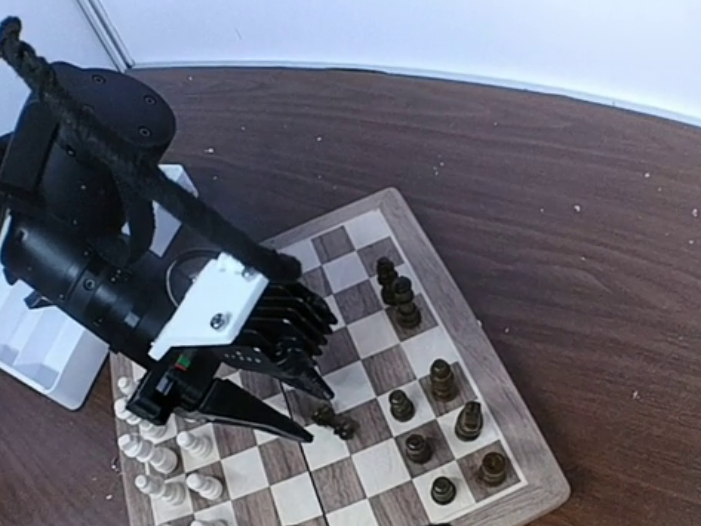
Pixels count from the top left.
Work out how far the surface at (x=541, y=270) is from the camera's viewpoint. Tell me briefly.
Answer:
Depth: 38.0cm.
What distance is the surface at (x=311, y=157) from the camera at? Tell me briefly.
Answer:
Close to 52.3cm.
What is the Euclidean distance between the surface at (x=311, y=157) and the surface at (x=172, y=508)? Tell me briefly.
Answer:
About 36.4cm, straight-line.
